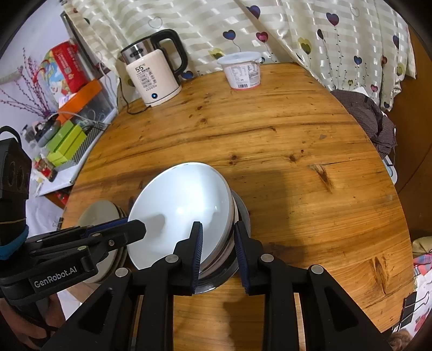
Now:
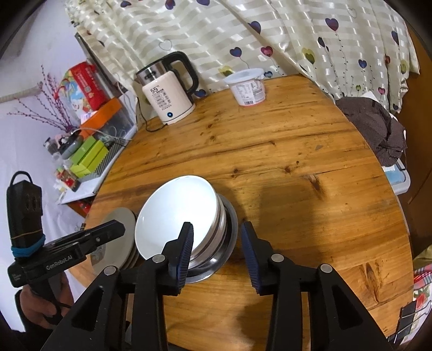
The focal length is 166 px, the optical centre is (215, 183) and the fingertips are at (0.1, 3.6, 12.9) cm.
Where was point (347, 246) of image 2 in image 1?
[358, 241]
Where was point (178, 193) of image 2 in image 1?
[179, 184]
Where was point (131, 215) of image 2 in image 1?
[114, 208]
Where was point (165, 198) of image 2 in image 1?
[163, 189]
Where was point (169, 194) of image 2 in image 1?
[168, 184]
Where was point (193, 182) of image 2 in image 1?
[199, 170]
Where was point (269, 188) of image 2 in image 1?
[273, 178]
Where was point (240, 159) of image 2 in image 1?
[237, 144]
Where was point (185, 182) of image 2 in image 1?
[188, 171]
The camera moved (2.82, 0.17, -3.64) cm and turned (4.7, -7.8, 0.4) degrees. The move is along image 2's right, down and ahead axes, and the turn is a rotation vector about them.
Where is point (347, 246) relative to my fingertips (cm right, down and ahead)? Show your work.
In image 1: (358, 241)
Lens distortion: too large to triangulate
Depth ≈ 13.9 cm
Right of the camera ≈ 15.5 cm
Down from the camera ≈ 7.4 cm
Offset = (right, down, depth) - fingertips = (15.5, 7.4, 13.9) - (0.1, 3.6, 12.9) = (15.4, 3.8, 1.0) cm
If I closed now, would that point be between the fingertips? no
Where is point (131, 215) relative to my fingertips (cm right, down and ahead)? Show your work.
In image 1: (114, 208)
Lens distortion: too large to triangulate
Depth ≈ 27.7 cm
Right of the camera ≈ -15.5 cm
Down from the camera ≈ 6.0 cm
Offset = (right, down, depth) - fingertips = (-15.5, 6.0, 27.7) - (0.1, 3.6, 12.9) = (-15.6, 2.4, 14.8) cm
If I closed now, would that point be between the fingertips? no
